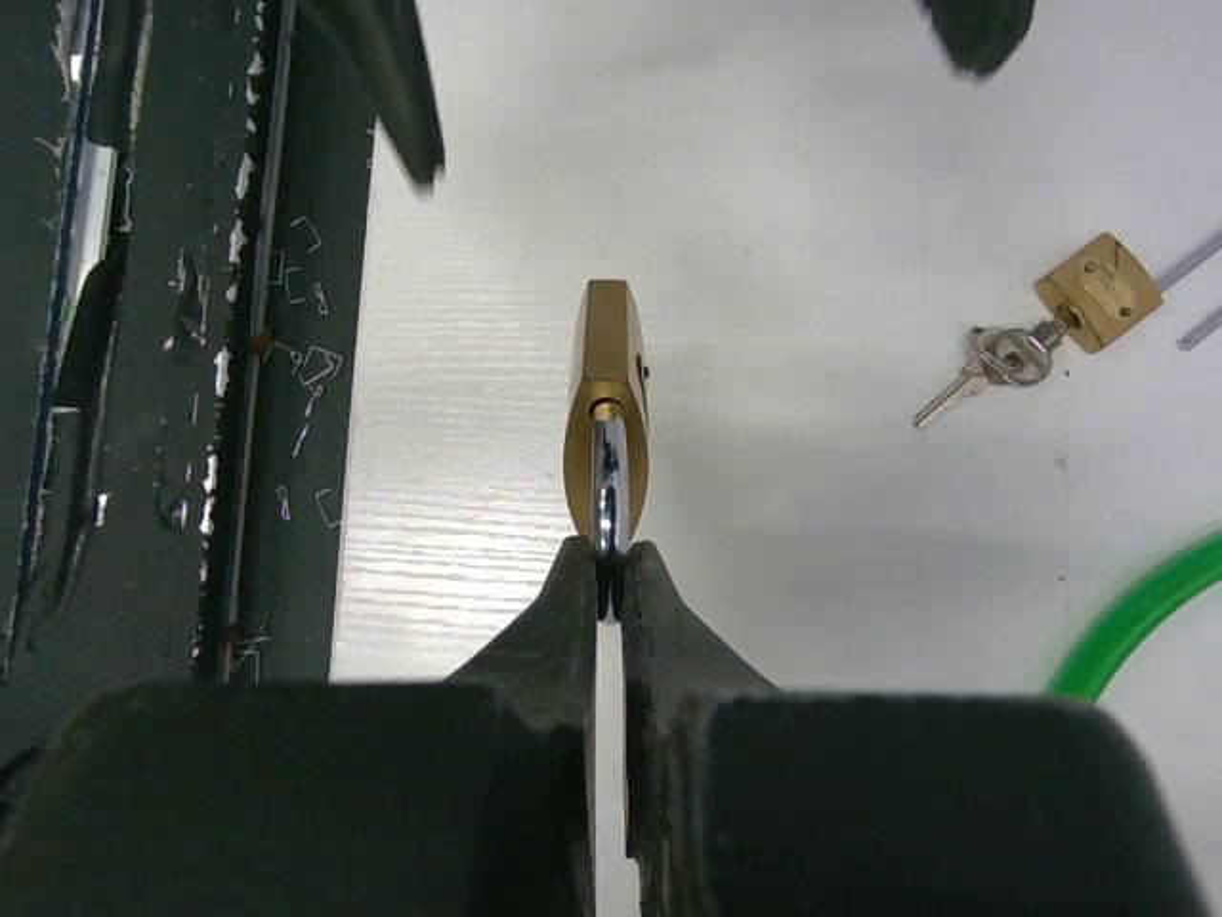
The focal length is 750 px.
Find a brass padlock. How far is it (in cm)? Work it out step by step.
Pixel: (1100, 291)
Edges: (1072, 257), (1128, 329)
Size in pixels = √((1128 - 1072)² + (329 - 257)²) = 91 px
Physical size ≈ 2.9 cm
Depth = focal length · physical size / size in pixels = 750 · 2.9 / 91 = 23.9 cm
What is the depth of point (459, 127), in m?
0.262
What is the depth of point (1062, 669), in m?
0.235
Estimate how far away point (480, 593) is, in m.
0.245
